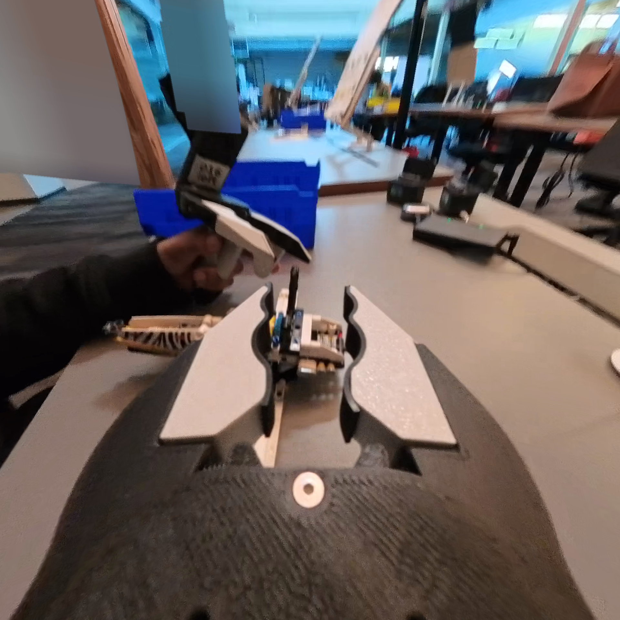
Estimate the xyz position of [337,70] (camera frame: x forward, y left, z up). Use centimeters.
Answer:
(499.8, -53.1, 459.5)

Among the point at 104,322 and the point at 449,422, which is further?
the point at 104,322

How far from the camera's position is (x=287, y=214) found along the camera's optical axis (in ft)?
1.33

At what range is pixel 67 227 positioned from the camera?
8.216 feet

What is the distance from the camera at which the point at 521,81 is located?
2.33 meters

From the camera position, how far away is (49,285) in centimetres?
27.5

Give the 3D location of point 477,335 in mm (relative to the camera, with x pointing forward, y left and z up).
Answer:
(282, -182, -27)

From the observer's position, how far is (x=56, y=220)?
2658mm

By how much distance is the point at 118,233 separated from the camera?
7.663ft

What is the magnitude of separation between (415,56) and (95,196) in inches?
151.34

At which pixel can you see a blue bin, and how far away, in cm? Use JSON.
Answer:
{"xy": [275, 198], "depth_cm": 38.7}

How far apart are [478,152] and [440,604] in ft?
10.00

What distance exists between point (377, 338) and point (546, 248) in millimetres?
503

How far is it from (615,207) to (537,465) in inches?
127.32

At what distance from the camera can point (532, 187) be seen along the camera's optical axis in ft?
9.48

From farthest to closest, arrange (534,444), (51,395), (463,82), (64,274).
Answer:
1. (463,82)
2. (64,274)
3. (51,395)
4. (534,444)

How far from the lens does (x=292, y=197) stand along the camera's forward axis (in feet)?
1.26

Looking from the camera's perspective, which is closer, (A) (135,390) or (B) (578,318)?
(A) (135,390)
